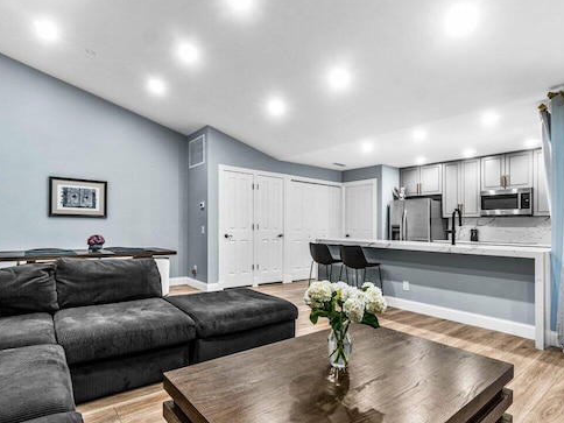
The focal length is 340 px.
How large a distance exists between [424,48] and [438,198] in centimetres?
397

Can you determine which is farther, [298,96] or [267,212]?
[267,212]

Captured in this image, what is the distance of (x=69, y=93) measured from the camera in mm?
5244

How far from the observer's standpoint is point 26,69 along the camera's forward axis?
4.96 m

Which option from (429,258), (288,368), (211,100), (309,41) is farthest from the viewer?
(211,100)

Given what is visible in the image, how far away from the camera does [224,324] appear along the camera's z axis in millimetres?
2448

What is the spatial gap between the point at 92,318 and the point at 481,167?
5984 millimetres

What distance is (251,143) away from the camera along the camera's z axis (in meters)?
6.01

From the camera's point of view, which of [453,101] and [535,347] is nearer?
[535,347]

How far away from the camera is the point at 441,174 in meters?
6.28

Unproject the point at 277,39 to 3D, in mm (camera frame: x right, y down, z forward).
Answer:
(-34, -1607, 3239)

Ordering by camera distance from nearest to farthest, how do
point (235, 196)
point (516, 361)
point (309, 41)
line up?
1. point (516, 361)
2. point (309, 41)
3. point (235, 196)

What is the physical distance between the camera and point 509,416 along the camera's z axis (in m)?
1.62

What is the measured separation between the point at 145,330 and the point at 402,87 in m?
3.32

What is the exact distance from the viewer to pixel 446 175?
619 centimetres

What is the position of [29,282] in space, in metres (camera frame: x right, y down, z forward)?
(-1.82, 0.52, 2.48)

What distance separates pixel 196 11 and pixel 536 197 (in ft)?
17.3

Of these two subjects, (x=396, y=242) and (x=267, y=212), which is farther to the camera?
(x=267, y=212)

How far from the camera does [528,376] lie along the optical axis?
233cm

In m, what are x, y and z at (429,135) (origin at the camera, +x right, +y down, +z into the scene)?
(2.06, -1.05, 4.72)

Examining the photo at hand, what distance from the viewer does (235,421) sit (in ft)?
3.74

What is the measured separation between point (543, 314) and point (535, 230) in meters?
3.00

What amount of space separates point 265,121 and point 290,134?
498mm
